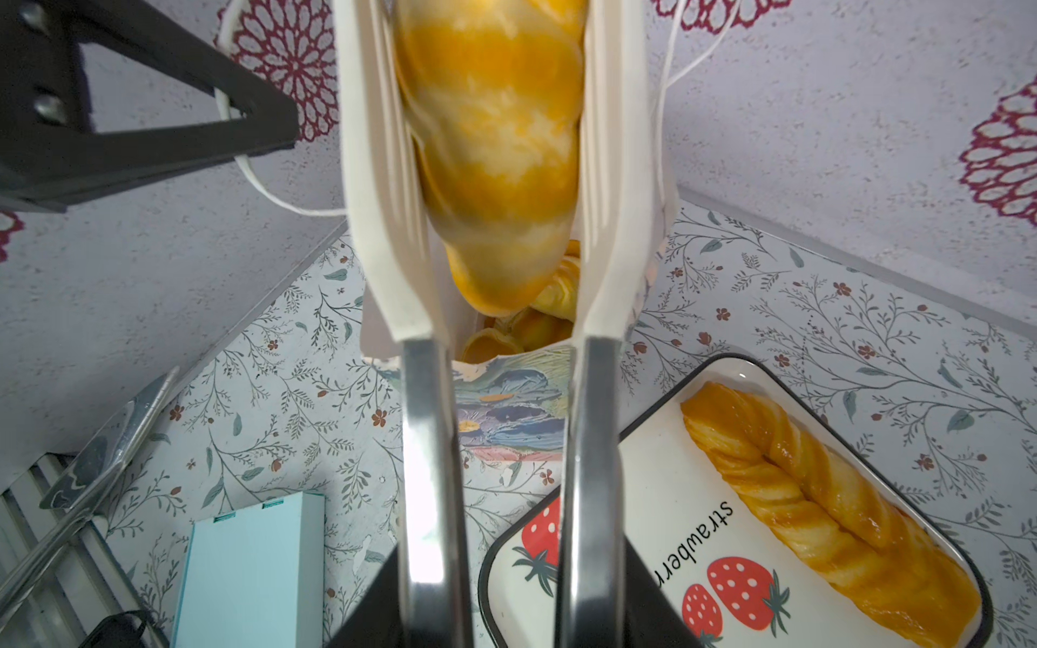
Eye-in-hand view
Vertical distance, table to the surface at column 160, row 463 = 0.00 m
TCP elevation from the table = 0.29 m
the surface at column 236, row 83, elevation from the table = 0.33 m
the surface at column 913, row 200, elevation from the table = 0.06 m
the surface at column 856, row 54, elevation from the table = 0.18 m
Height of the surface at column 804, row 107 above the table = 0.12 m
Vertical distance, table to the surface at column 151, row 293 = 0.06 m
